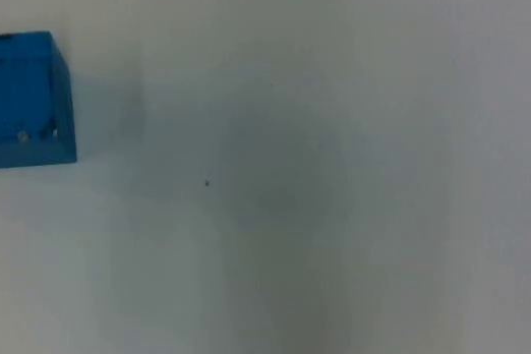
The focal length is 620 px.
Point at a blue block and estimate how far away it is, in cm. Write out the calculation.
Position in the image: (3, 98)
Endpoints: (2, 35), (12, 167)
Apparent span = √((12 − 2)² + (167 − 35)²) = 132 px
Physical span ≈ 6.5 cm
Depth = focal length × physical span ÷ apparent span = 620 × 6.5 ÷ 132 = 30.5 cm
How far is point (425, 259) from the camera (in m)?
0.328
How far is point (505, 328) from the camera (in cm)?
32.6
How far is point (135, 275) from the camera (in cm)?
32.3
